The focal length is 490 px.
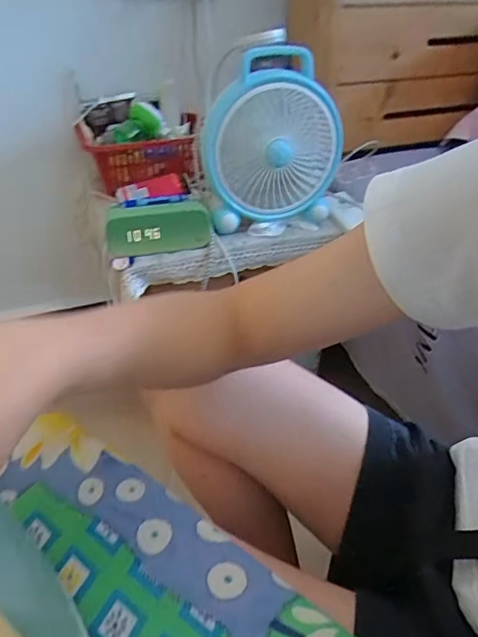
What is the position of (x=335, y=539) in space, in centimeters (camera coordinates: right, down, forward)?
(10.1, 23.1, 51.1)

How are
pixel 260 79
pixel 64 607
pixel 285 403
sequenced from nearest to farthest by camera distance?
pixel 64 607 → pixel 285 403 → pixel 260 79

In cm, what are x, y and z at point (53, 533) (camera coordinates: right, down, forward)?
(-10.1, 11.8, 26.9)

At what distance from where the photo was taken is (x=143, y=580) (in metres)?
0.252

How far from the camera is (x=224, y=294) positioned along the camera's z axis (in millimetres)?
336

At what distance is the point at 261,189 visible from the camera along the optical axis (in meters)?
0.738

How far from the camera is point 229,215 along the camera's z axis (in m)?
0.742

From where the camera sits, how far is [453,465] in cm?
48.1

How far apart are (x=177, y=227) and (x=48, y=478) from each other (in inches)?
19.13

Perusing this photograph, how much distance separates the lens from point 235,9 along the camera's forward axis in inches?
36.77

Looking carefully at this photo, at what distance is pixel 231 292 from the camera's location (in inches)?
13.41

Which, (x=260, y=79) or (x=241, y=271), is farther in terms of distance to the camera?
(x=241, y=271)

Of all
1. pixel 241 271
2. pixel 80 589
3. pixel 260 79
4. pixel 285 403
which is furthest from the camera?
pixel 241 271

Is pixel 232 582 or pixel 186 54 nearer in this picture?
pixel 232 582

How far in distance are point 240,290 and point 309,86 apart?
0.470 meters

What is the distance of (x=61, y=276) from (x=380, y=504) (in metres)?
0.861

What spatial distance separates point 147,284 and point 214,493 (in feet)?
1.121

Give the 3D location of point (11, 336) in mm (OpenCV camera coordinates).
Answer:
(-106, 9, 230)

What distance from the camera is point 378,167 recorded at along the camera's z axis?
3.058 ft

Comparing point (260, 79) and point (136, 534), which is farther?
point (260, 79)

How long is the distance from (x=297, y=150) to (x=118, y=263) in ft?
1.025

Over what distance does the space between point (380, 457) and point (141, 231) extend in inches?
17.48

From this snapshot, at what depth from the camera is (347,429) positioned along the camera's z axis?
1.697ft
